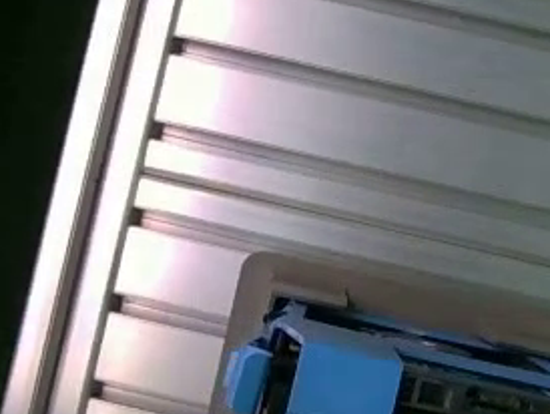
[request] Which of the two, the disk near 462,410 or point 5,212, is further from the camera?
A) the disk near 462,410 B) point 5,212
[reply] B
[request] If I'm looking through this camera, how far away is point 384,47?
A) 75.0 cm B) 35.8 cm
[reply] B
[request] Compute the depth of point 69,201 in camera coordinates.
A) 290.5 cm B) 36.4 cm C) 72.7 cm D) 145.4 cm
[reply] B
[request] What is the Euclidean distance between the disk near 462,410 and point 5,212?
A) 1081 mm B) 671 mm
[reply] A
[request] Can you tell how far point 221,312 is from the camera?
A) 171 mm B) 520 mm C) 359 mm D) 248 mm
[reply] C
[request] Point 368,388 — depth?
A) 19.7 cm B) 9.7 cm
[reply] A
